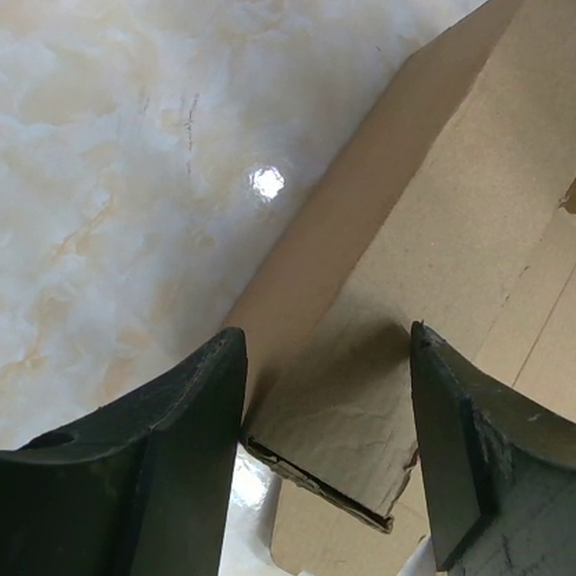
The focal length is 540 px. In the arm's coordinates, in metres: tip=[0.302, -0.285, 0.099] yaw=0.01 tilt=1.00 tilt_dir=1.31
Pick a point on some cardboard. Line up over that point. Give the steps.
Cardboard: at (532, 111)
Going straight down, the gripper lands at: (326, 340)
Offset right in the picture ~ 0.066 m
Offset up in the picture ~ 0.070 m
Picture right, in the arm's axes = (cos(yaw), sin(yaw)) = (cos(0.01), sin(0.01)) = (1.000, 0.010)
Picture up, in the arm's axes = (-sin(yaw), cos(yaw)) = (-0.010, 1.000)
Move = offset right * picture right + offset up * picture up = 0.066 * (1.000, 0.010) + 0.070 * (-0.010, 1.000) = (0.065, 0.071) m
New position = tip + move = (0.302, -0.285) + (0.065, 0.071) = (0.367, -0.214) m
Length of the move = sqrt(0.065**2 + 0.071**2) = 0.096 m
Lined up before moving (within 0.02 m)? 0.096 >= 0.02, so no
